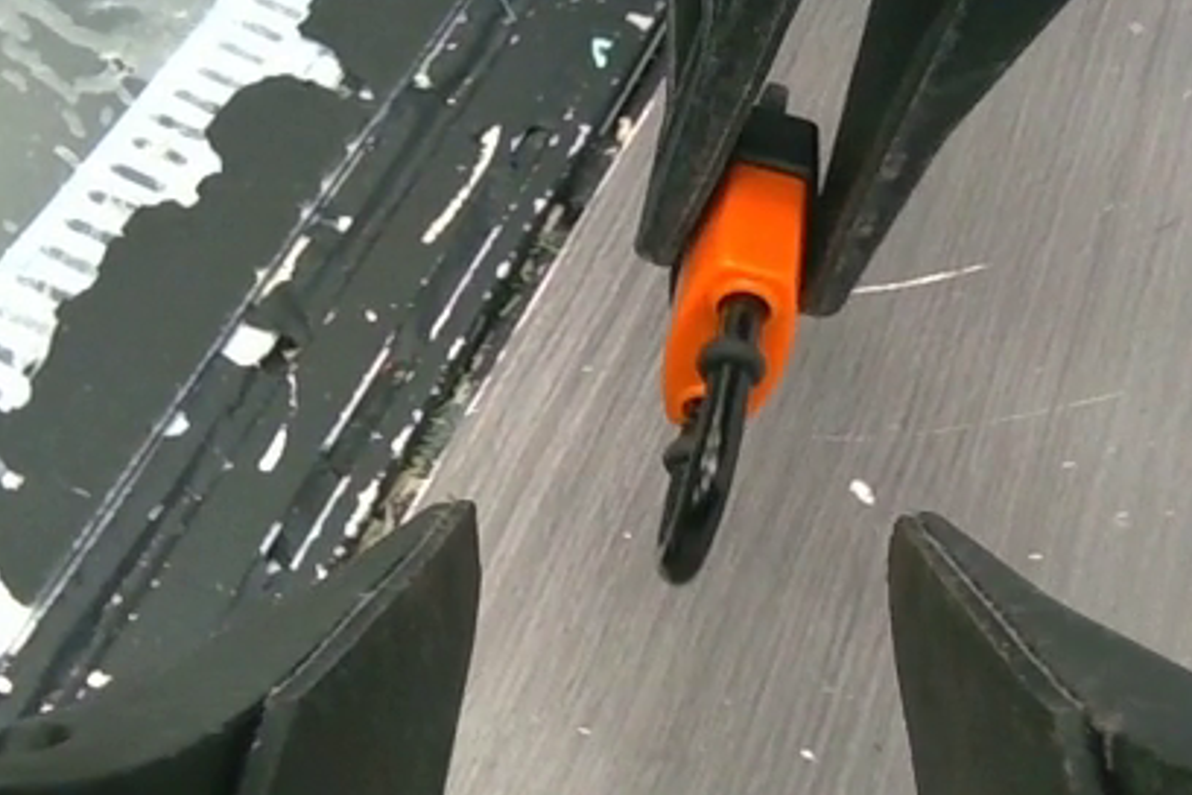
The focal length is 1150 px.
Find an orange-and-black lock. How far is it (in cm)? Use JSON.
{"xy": [743, 267], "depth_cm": 17.9}
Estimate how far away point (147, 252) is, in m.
0.33
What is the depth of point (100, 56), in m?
0.36
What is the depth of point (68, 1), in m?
0.36
